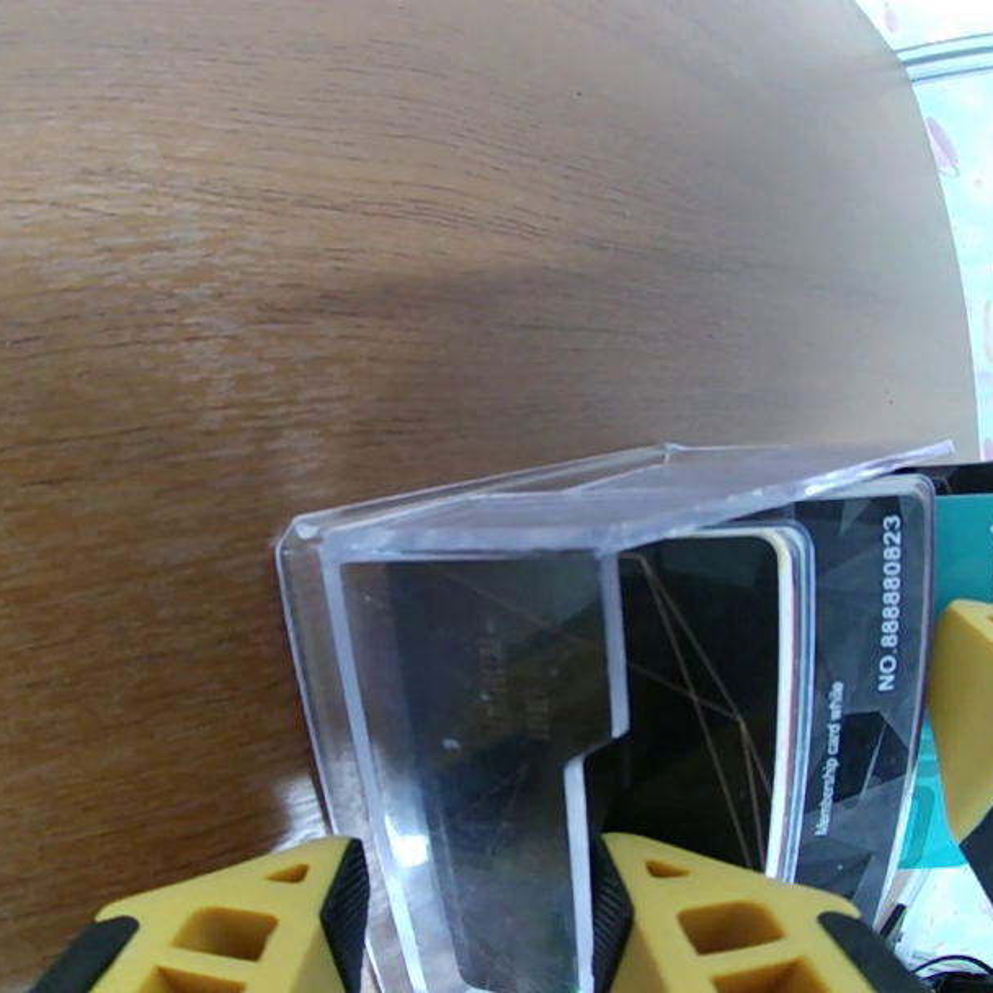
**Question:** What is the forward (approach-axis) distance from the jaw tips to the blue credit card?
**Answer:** Around 2.9cm

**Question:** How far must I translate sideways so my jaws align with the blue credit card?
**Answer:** 8.6cm to the right

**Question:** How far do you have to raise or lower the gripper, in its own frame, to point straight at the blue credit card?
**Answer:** 3.7cm up

